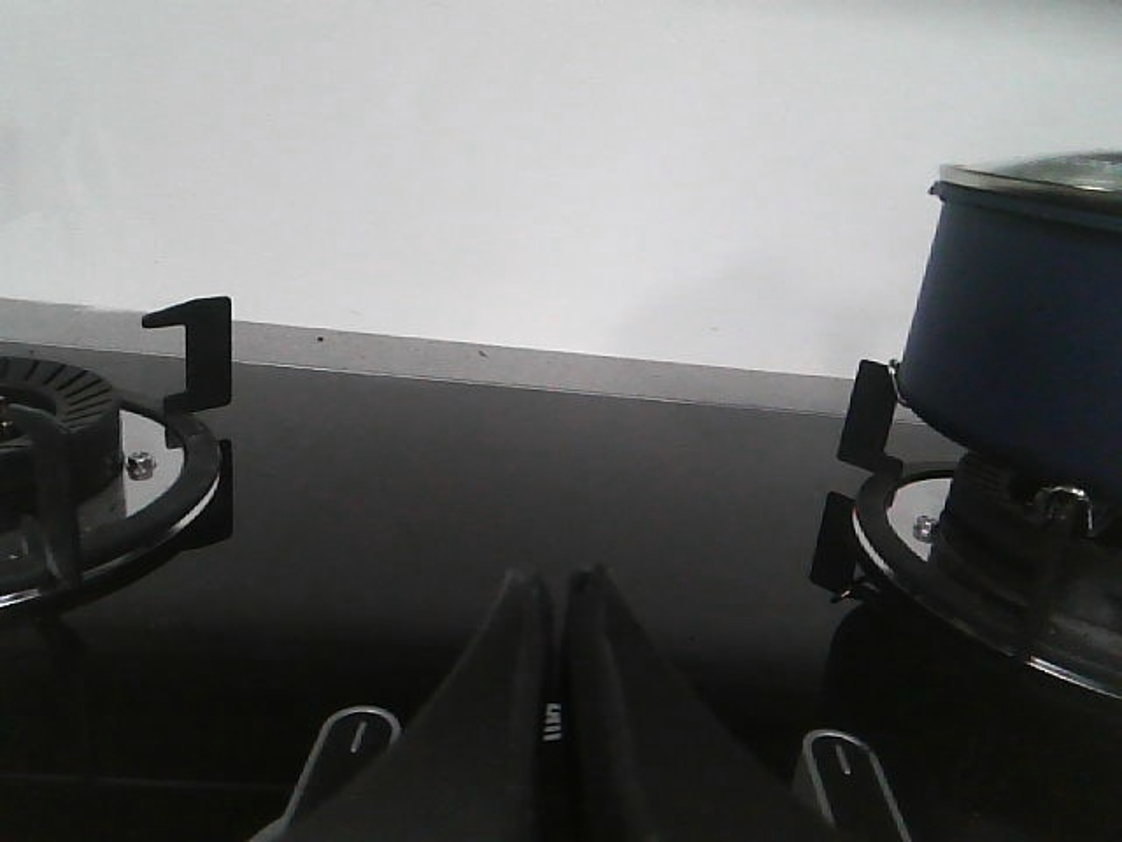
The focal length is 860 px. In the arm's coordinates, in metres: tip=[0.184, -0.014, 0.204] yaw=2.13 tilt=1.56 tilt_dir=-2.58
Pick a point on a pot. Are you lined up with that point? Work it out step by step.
Pot: at (1026, 335)
Going straight down, the gripper lands: below the picture
Offset right in the picture ≈ 0.149 m
Offset up in the picture ≈ 0.165 m
Picture right, in the arm's axes = (cos(yaw), sin(yaw)) = (cos(2.13), sin(2.13)) = (-0.531, 0.848)
Picture up, in the arm's axes = (-sin(yaw), cos(yaw)) = (-0.848, -0.531)
Move = offset right × picture right + offset up × picture up = 0.149 × (-0.531, 0.848) + 0.165 × (-0.848, -0.531) = (-0.219, 0.039) m
Target = tip + move = (0.184, -0.014) + (-0.219, 0.039) = (-0.035, 0.025) m
Length of the move = √((-0.219)² + 0.039²) = 0.222 m
Lined up (within 0.02 m)? 0.222 ≥ 0.02, so no
